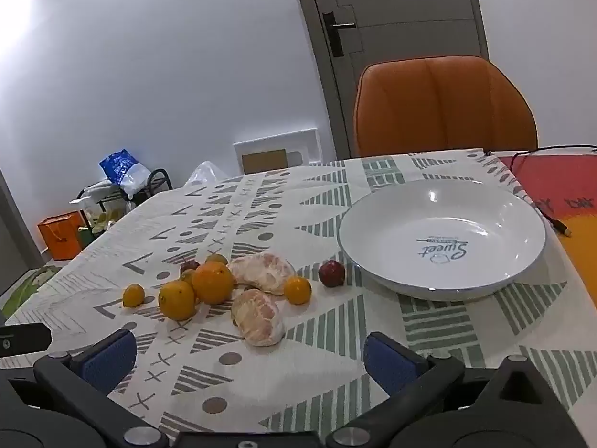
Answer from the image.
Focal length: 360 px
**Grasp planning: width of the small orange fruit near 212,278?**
Approx. 3.9 cm

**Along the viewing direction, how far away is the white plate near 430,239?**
Approx. 33.9 cm

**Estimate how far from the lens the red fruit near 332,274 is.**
Approx. 32.1 cm

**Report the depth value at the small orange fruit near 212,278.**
Approx. 34.4 cm

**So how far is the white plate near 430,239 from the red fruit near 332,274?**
Approx. 11.9 cm

